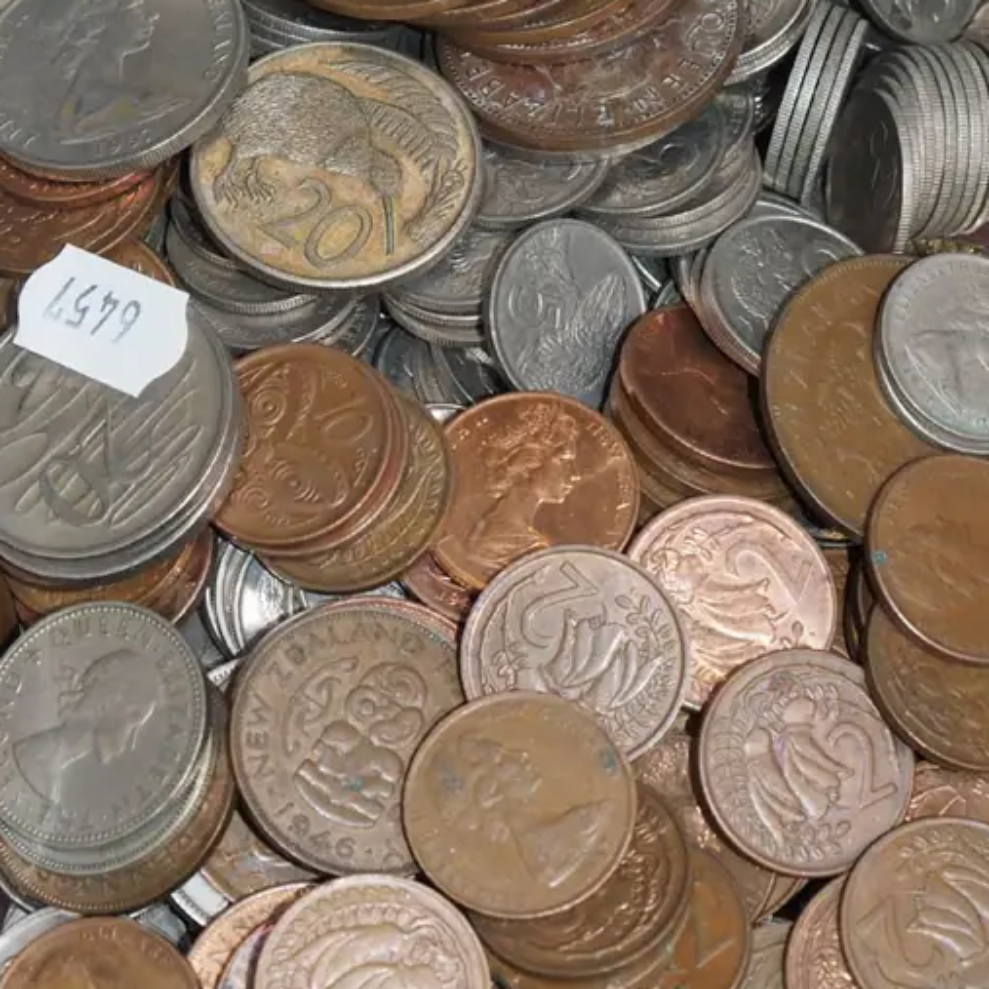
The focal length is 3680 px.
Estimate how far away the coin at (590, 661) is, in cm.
34.2
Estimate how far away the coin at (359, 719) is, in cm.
33.7
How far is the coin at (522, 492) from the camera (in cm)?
35.4
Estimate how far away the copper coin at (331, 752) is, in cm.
33.7
